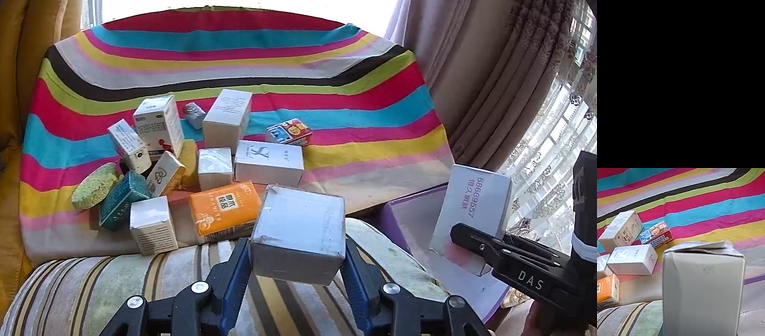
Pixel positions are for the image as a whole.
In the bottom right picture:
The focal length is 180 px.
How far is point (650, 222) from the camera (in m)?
0.403
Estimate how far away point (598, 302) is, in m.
0.260
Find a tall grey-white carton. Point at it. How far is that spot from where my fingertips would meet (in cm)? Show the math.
Where the fingertips would meet: pixel (700, 326), depth ≈ 12.9 cm
Tall grey-white carton: pixel (702, 317), depth ≈ 7.9 cm
Ahead = object depth - fingertip depth = 7.9 - 12.9 = -5.0 cm
Right of the fingertips ≈ 0.0 cm
Down from the fingertips ≈ -1.8 cm
Straight-line distance = √(ahead² + right² + down²) = √((-5.0)² + 0.0² + (-1.8)²) = 5.3 cm
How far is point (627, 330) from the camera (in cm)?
17.5
